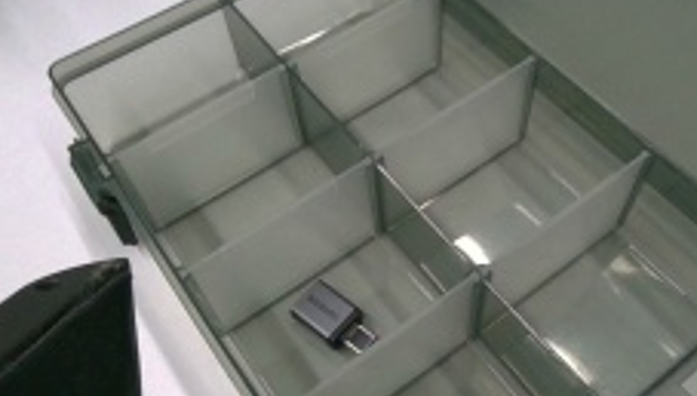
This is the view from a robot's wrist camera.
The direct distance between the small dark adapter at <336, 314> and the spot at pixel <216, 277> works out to 39 mm.
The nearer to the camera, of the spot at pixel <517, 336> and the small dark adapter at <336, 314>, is the spot at pixel <517, 336>.
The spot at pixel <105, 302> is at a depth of 81 mm.
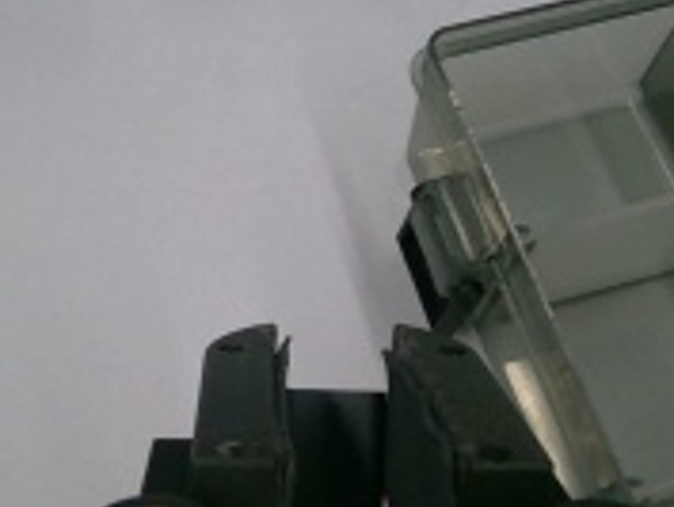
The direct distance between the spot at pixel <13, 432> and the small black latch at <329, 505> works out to 117 mm.
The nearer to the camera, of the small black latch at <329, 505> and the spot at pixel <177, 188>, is the small black latch at <329, 505>.
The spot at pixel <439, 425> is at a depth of 74 mm.
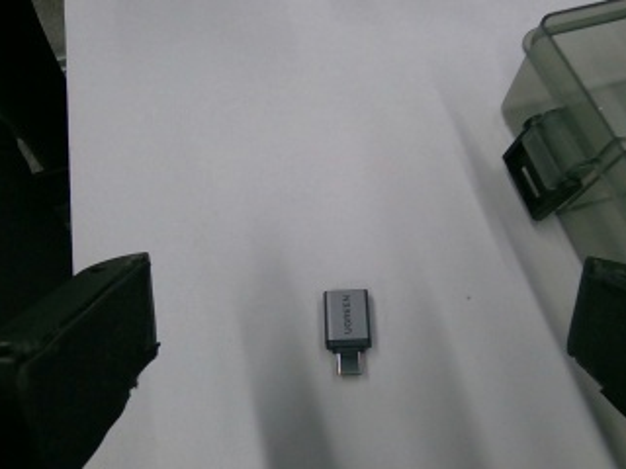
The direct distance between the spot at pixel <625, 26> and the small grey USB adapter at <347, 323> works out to 136 mm.
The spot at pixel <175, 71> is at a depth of 189 mm.
